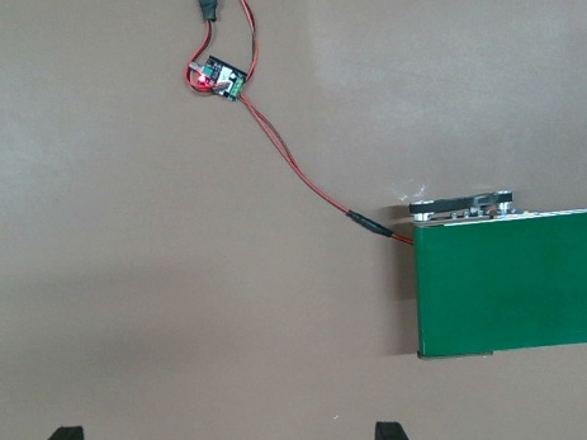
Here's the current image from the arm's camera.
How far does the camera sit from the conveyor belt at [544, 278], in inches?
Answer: I'd say 21.6 inches.
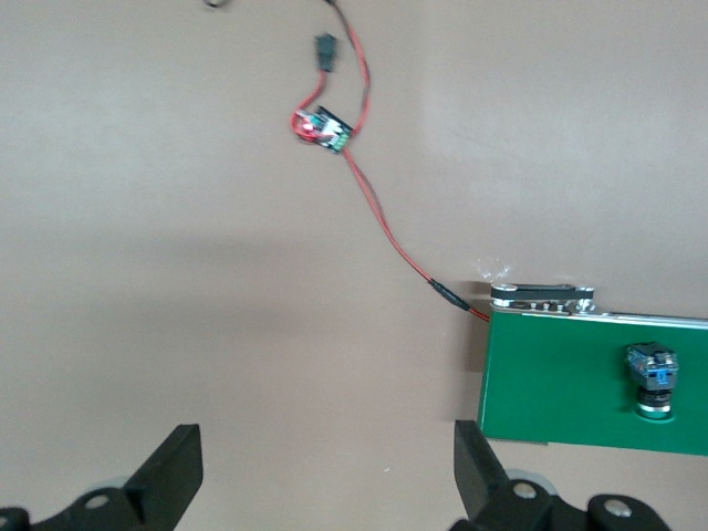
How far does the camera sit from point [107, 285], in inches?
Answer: I'd say 21.7 inches.
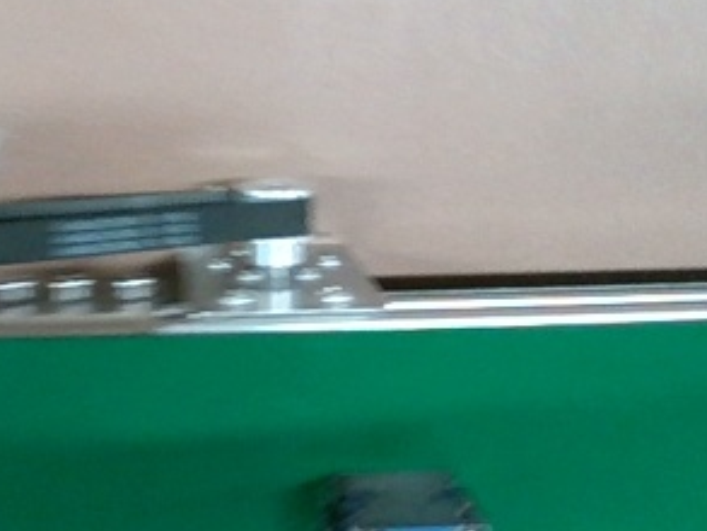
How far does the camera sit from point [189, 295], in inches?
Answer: I'd say 9.1 inches.
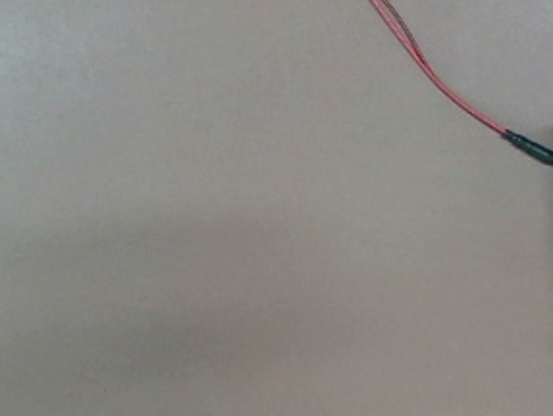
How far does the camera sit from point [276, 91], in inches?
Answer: I'd say 23.6 inches.
